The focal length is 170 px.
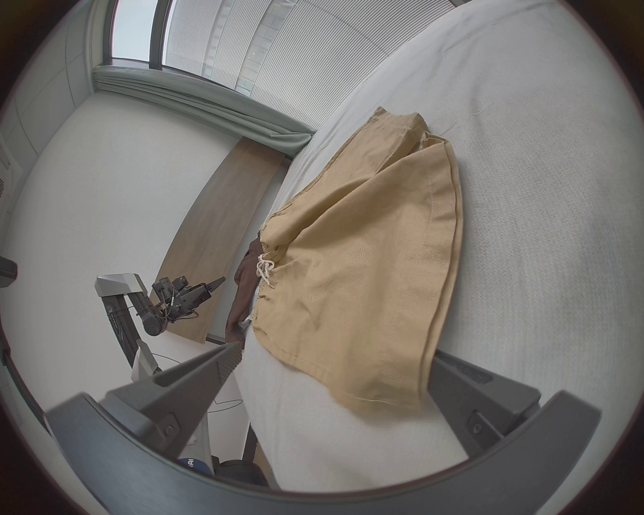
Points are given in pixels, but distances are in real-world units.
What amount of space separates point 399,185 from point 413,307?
0.108 m

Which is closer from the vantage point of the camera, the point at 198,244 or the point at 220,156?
the point at 198,244

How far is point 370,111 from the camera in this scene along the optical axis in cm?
34.5

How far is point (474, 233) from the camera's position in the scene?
0.090 meters

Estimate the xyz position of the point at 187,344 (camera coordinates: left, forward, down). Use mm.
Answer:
(759, 769, 489)

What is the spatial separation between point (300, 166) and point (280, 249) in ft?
1.924

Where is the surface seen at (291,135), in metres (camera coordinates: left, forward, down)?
(0.217, 1.086, -0.879)

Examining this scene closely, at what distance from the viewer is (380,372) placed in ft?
0.300

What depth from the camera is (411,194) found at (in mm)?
136

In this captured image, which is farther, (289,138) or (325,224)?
(289,138)

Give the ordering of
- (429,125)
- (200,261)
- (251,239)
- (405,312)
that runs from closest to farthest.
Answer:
(405,312), (429,125), (200,261), (251,239)

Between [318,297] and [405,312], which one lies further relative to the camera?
[318,297]

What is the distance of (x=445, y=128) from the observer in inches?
5.14

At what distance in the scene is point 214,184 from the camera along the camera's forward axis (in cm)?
101.0

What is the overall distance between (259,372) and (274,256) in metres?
0.271

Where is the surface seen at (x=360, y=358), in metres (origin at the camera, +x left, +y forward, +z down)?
(-0.028, 0.112, 0.072)

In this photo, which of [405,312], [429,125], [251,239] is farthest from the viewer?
[251,239]

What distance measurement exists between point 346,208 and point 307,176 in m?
0.439

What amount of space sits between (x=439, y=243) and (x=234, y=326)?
21.71 inches

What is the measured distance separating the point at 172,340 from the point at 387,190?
1194 mm

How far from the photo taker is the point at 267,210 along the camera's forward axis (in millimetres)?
1181

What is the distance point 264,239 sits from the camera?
41.6 cm

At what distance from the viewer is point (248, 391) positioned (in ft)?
1.016
